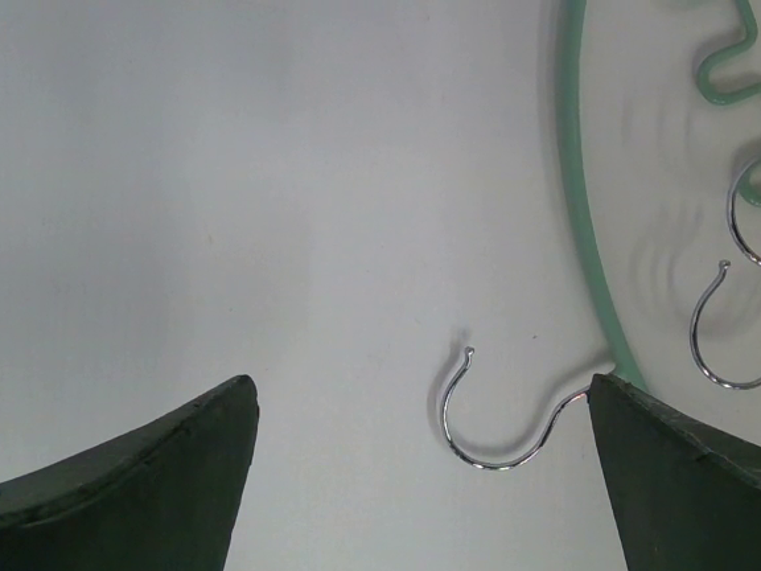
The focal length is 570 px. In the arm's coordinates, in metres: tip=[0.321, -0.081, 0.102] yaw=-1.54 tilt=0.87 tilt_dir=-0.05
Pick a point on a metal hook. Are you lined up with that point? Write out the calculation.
Metal hook: at (467, 353)
Spot straight below the gripper: (405, 358)
Error right in the picture ≈ 0.027 m
Error up in the picture ≈ 0.002 m
Picture right, in the arm's axes = (cos(yaw), sin(yaw)) = (cos(-1.54), sin(-1.54)) = (0.031, -1.000)
Picture up, in the arm's axes = (-sin(yaw), cos(yaw)) = (1.000, 0.031)
Move = error right × picture right + error up × picture up = 0.027 × (0.031, -1.000) + 0.002 × (1.000, 0.031) = (0.003, -0.027) m
Goal = tip + move = (0.321, -0.081) + (0.003, -0.027) = (0.324, -0.108) m
Length of the move = √(0.003² + (-0.027)²) = 0.027 m
Lined up (within 0.02 m)? 0.027 ≥ 0.02, so no
